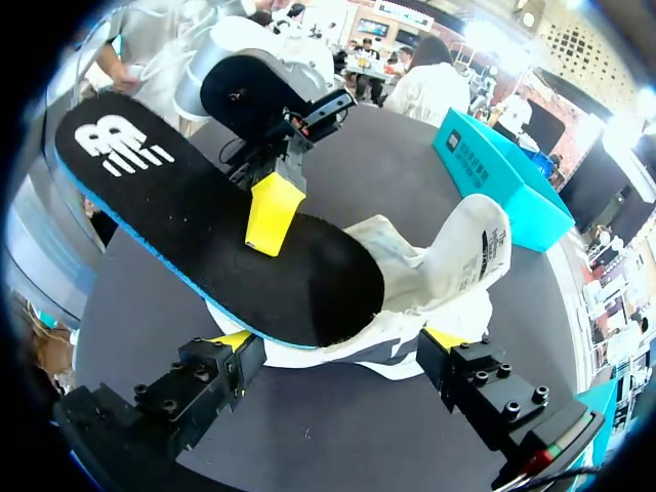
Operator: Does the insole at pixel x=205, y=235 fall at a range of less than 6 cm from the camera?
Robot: no
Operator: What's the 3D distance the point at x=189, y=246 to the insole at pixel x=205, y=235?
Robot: 1.0 cm
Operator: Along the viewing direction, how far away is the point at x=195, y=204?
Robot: 7.9 cm
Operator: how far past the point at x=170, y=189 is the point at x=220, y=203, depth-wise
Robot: 2.4 cm
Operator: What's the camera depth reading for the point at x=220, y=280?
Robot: 8.2 cm
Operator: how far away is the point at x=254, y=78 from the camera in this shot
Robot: 10.7 cm
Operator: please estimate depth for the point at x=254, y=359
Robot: 9.0 cm
